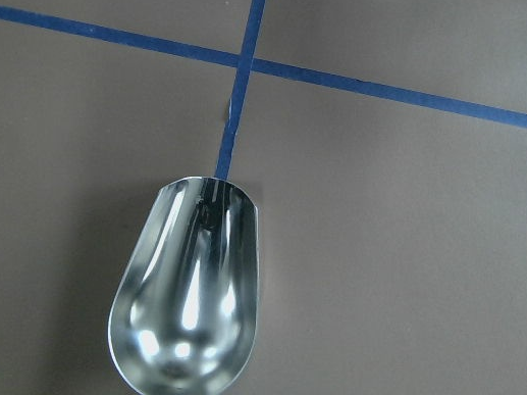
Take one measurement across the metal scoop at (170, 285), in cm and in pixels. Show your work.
Physical size ≈ 9.4 cm
Edge pixels: (120, 282), (258, 291)
Size in pixels = √((258 − 120)² + (291 − 282)²) = 138 px
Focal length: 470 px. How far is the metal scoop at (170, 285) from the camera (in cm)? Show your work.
Depth = focal length × physical size / size in pixels = 470 × 9.4 / 138 = 32.0 cm
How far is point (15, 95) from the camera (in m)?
0.35
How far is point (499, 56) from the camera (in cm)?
35.4
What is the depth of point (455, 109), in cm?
35.3
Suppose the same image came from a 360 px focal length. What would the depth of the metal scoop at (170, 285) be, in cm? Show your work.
Depth = focal length × physical size / size in pixels = 360 × 9.4 / 138 = 24.5 cm
